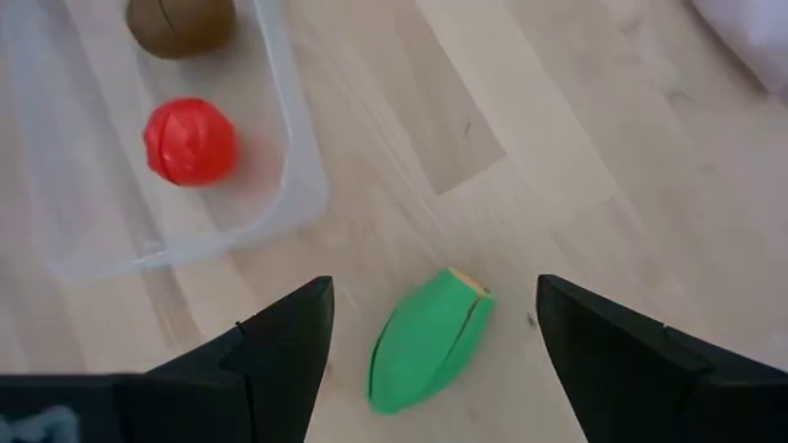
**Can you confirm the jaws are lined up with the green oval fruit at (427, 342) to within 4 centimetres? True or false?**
False

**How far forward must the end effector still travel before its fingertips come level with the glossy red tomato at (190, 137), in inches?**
About 5.1 inches

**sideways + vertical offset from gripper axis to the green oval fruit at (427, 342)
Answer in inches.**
0.2 inches right, then 2.8 inches down

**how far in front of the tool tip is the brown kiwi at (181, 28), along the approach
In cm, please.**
About 17.3 centimetres

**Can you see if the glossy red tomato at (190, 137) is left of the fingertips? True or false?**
True

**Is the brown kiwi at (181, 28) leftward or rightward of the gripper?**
Left

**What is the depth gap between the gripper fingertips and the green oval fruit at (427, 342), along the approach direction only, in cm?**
About 7.0 centimetres

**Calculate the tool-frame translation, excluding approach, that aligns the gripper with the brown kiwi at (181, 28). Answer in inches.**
5.7 inches left, then 3.2 inches up

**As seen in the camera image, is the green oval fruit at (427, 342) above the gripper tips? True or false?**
False

